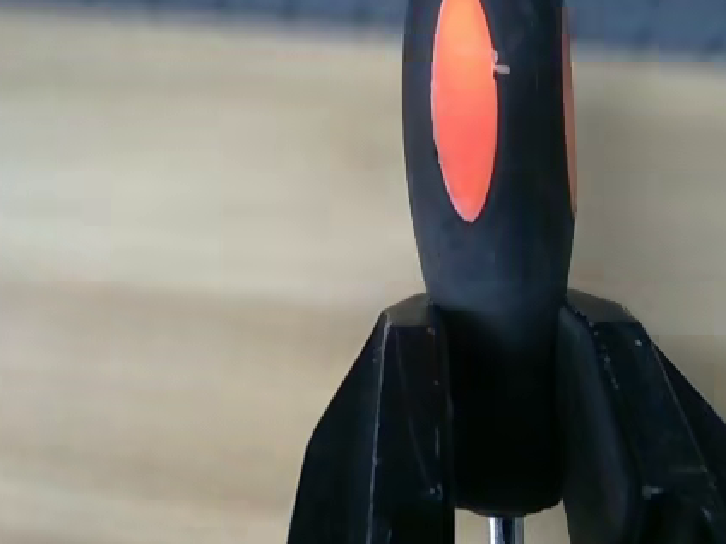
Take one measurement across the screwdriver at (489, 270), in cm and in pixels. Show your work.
Actual span: about 1.9 cm
Edge pixels: (423, 274), (568, 266)
Apparent span = sqrt((568 - 423)^2 + (274 - 266)^2) = 145 px
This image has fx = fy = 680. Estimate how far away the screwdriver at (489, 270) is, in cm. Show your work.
Distance from the camera = focal length * actual span / apparent span = 680 * 1.9 / 145 = 8.9 cm
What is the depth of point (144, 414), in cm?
18.9
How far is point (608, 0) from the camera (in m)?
0.220
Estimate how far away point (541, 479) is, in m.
0.087
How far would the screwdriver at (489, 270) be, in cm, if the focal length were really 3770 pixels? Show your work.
Distance from the camera = focal length * actual span / apparent span = 3770 * 1.9 / 145 = 49.4 cm
